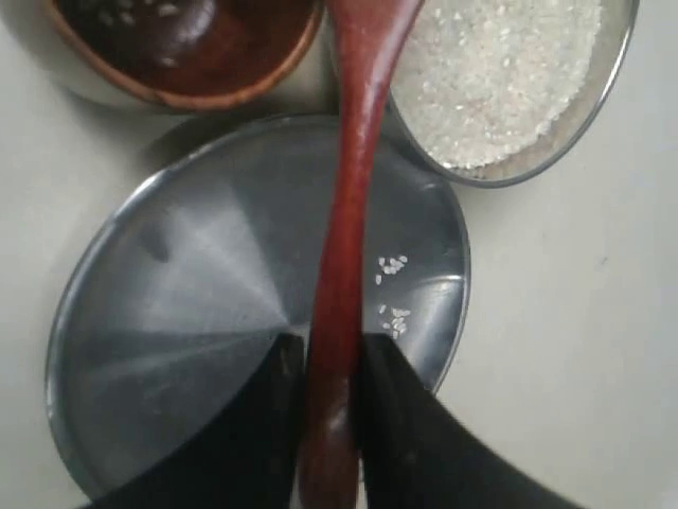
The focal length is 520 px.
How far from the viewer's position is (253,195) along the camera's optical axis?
8.47 inches

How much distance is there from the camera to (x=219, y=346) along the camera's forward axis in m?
0.229

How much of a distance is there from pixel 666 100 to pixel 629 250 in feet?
0.373

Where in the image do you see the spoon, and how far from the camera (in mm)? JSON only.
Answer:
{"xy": [352, 180], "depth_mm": 106}

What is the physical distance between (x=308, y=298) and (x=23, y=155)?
13.0 cm

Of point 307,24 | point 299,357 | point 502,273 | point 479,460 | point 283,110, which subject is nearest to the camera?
point 479,460

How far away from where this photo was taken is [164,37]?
164 millimetres

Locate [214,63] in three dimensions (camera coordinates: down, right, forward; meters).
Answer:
(-0.050, -0.036, 0.153)

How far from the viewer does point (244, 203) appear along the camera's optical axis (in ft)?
0.703

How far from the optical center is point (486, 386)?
35.5 cm

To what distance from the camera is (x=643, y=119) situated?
14.44 inches

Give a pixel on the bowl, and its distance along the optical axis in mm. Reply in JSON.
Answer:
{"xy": [552, 143], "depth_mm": 222}

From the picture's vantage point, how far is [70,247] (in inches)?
7.32

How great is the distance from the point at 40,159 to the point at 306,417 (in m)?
0.130

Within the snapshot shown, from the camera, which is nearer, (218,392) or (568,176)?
(218,392)

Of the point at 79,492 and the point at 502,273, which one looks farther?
the point at 502,273

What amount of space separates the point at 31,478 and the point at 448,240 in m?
0.209

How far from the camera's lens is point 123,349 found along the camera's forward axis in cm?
20.3

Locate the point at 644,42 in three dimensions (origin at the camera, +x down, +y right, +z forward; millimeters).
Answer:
(-123, 200, 342)
